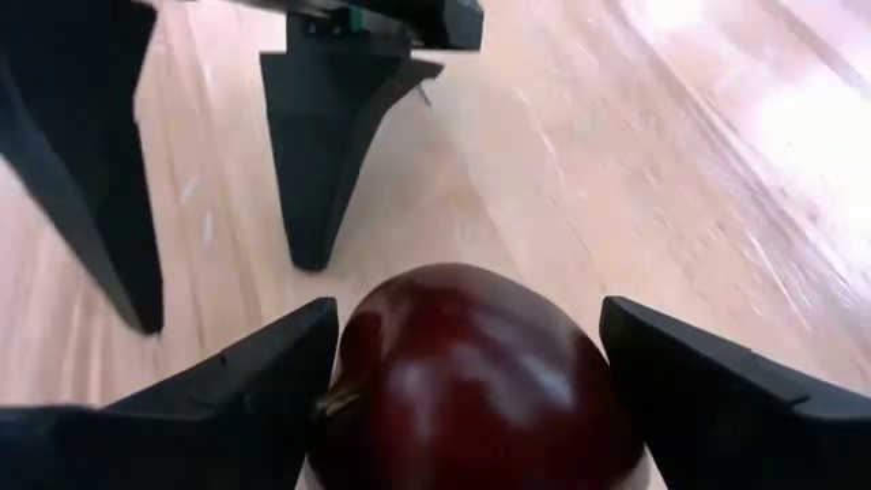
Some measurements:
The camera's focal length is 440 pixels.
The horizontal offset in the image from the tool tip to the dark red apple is 0.4 centimeters left.
